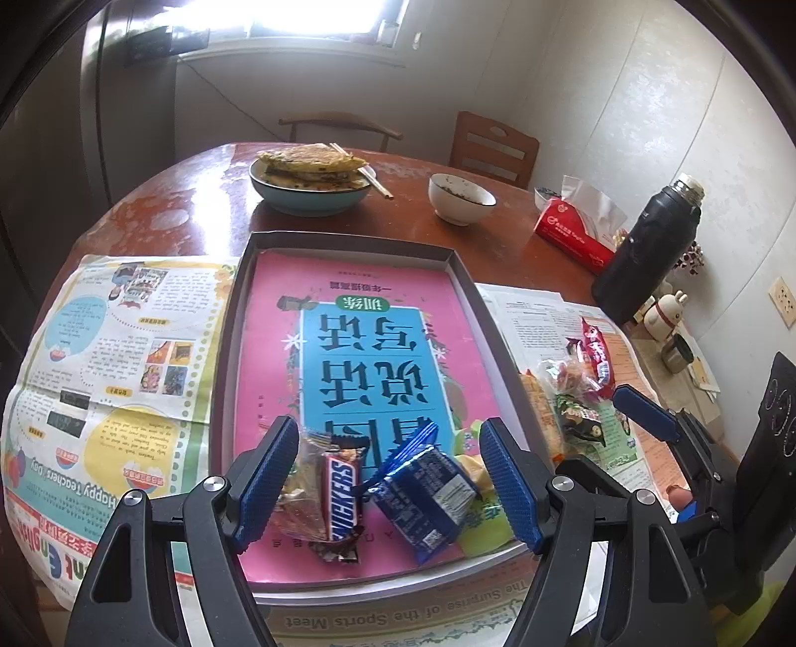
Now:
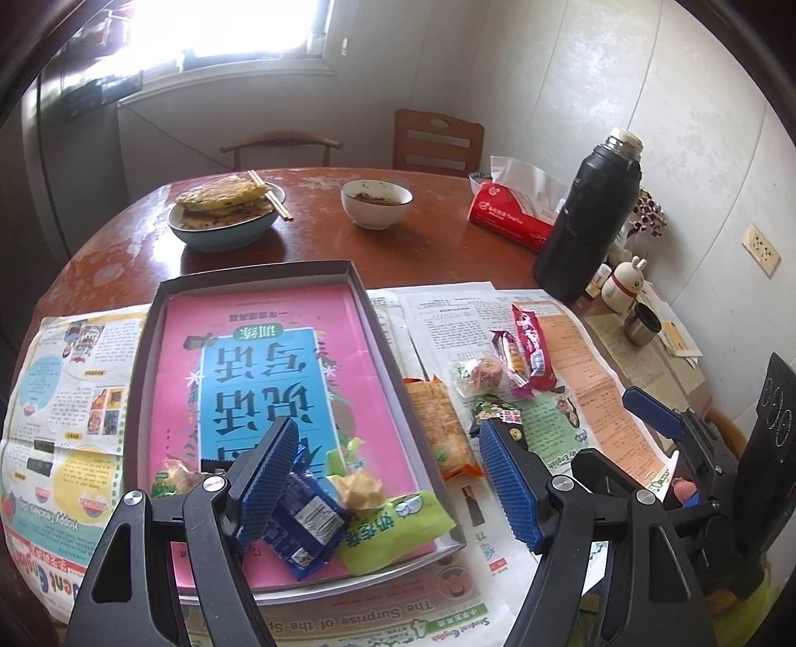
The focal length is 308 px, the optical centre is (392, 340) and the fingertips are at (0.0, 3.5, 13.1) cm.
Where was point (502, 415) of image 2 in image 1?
[585, 413]
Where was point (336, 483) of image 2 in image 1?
[465, 463]
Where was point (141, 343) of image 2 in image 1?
[232, 293]
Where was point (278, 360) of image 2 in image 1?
[388, 335]
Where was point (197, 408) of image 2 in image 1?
[299, 375]
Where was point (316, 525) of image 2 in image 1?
[453, 505]
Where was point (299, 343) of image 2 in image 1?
[407, 322]
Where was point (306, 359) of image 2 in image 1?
[416, 338]
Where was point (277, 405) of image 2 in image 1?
[392, 381]
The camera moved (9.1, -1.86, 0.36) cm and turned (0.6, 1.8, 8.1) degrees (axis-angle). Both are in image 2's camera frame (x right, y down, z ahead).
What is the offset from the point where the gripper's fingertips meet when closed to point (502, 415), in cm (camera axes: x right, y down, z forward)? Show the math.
Match in image 1: (585, 413)
Lens distortion: too large to triangulate
Depth ≈ 24.8 cm
Right of the camera ≈ 9.5 cm
Down from the camera ≈ 6.5 cm
From the fingertips = (right, down, depth) − fingertips = (9.5, 6.5, 24.8) − (0.0, 3.5, 13.1) = (9.5, 3.0, 11.7) cm
Between the fingers? no
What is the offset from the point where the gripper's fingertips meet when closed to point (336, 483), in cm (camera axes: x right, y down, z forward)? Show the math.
Match in image 1: (465, 463)
Lens distortion: too large to triangulate
Depth ≈ 18.6 cm
Right of the camera ≈ -3.7 cm
Down from the camera ≈ 9.5 cm
From the fingertips = (right, down, depth) − fingertips = (-3.7, 9.5, 18.6) − (0.0, 3.5, 13.1) = (-3.7, 6.0, 5.5) cm
Between the fingers? no
